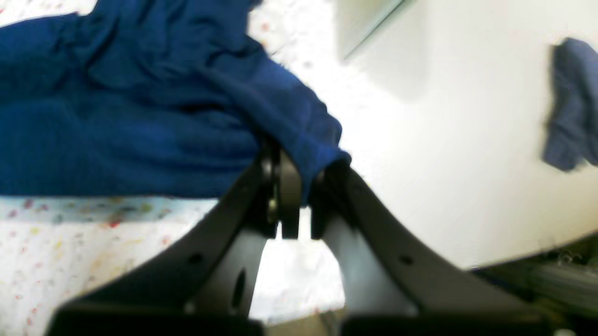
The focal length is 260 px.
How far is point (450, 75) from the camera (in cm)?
47.7
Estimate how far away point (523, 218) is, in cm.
53.1
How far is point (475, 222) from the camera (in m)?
0.50
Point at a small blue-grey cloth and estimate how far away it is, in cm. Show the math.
Position in the image: (570, 103)
Opposite edges: (569, 38), (569, 171)
Apparent size = 171 - 38 = 133 px
True size ≈ 28.9 cm
Depth = focal length · true size / apparent size = 260 · 28.9 / 133 = 56.5 cm
